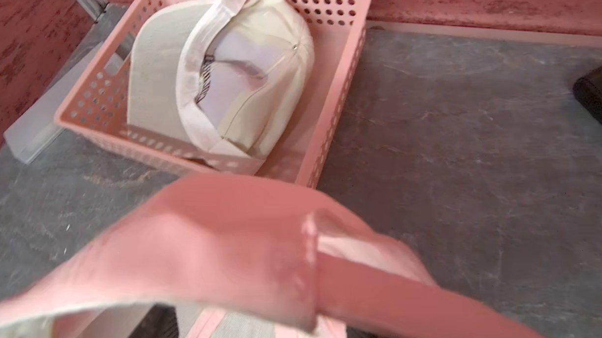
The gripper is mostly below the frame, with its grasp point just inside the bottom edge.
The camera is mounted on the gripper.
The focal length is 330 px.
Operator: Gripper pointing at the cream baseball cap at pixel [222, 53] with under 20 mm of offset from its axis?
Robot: No.
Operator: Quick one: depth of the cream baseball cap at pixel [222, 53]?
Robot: 429 mm.
